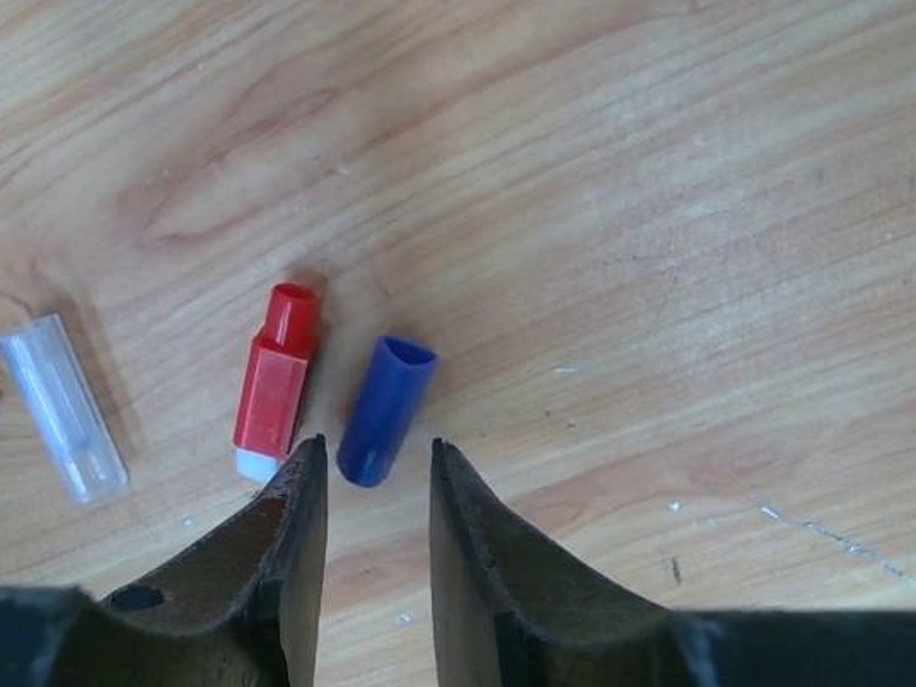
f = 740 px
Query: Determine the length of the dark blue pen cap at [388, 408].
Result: about 32 mm
